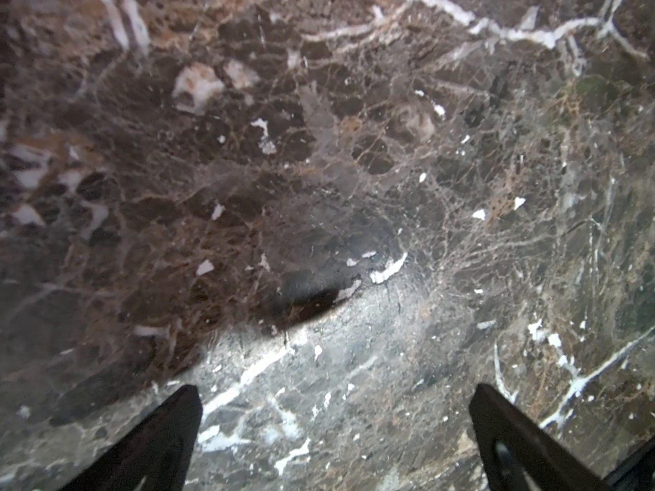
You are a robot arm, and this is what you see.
> Of point x=424, y=323 and point x=29, y=241, which lies nearer to the camera?
point x=29, y=241
> Is point x=452, y=131 less than 30 centimetres from the camera?
yes
> Which object has the greater depth, point x=426, y=415 or point x=285, y=311?
point x=426, y=415
> Give an estimate of the distance between point x=424, y=323 and point x=308, y=367. Round it. Write numbers in words.
six centimetres
> Distance, point x=60, y=454 to point x=426, y=415? Round it. Write numbers in words.
sixteen centimetres
> Find the depth of point x=308, y=367. Round it. Write numbers in words.
thirteen centimetres
> Estimate the camera's range to point x=60, y=454. Round it. Write numbers in words.
ten centimetres
